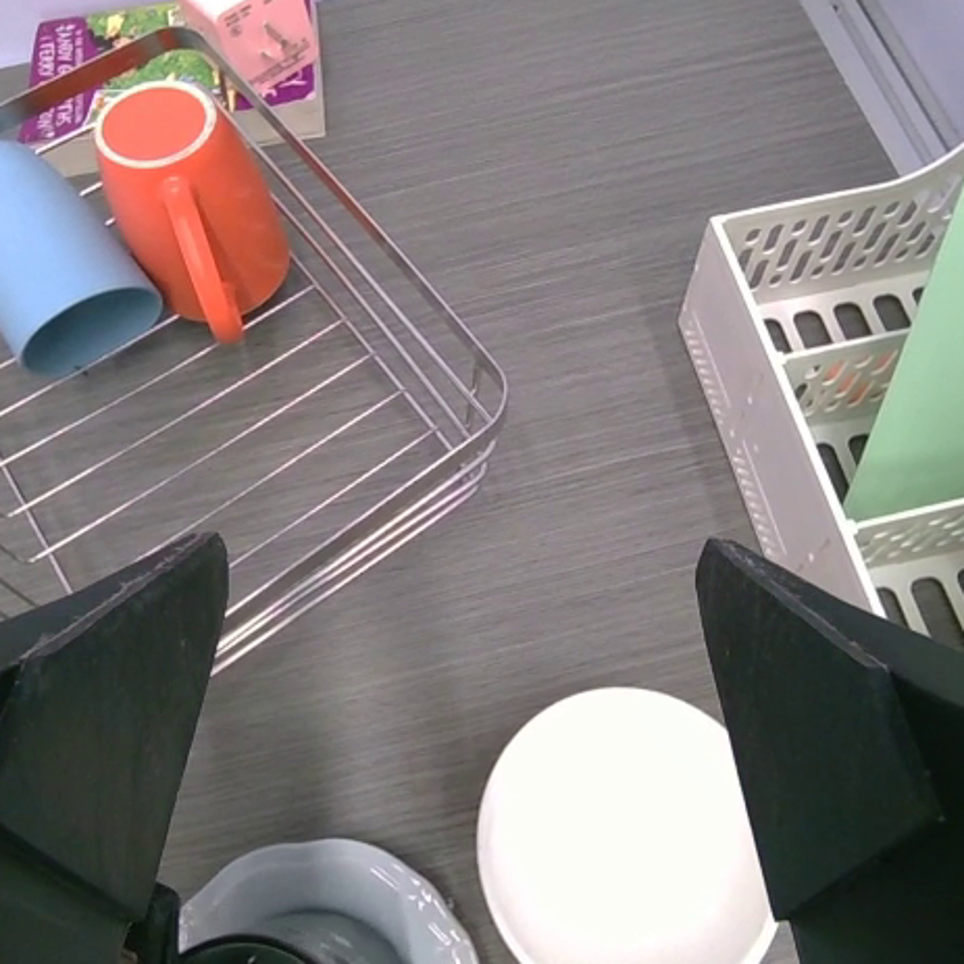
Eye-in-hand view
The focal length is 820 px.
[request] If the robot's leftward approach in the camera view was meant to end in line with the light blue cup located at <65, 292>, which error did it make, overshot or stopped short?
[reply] stopped short
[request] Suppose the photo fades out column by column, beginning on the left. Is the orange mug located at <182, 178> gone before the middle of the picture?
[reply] yes
